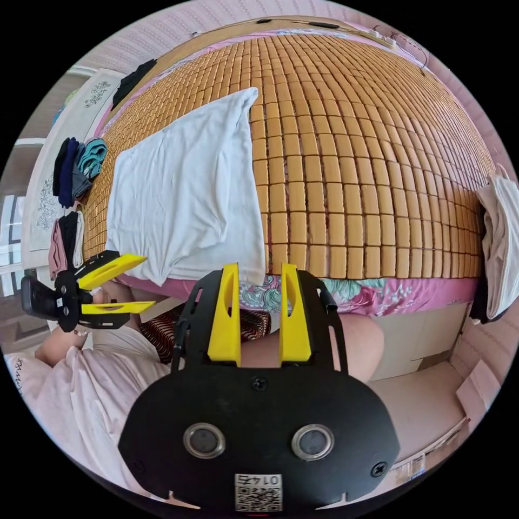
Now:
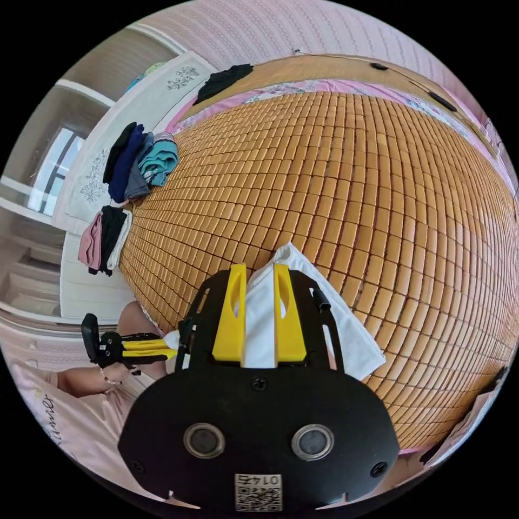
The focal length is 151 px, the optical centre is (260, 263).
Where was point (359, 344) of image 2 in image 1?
[234, 142]
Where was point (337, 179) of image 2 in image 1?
[203, 90]
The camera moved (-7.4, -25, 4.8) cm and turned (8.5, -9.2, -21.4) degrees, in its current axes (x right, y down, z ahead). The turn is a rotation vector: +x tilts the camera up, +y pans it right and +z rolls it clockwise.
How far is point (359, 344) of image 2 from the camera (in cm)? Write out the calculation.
In image 1: (234, 142)
Lens distortion: too large to triangulate
Depth by eye ≈ 15.5 cm
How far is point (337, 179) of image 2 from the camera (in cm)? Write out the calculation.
In image 1: (203, 90)
Lens distortion: too large to triangulate
Depth by eye ≈ 21.5 cm
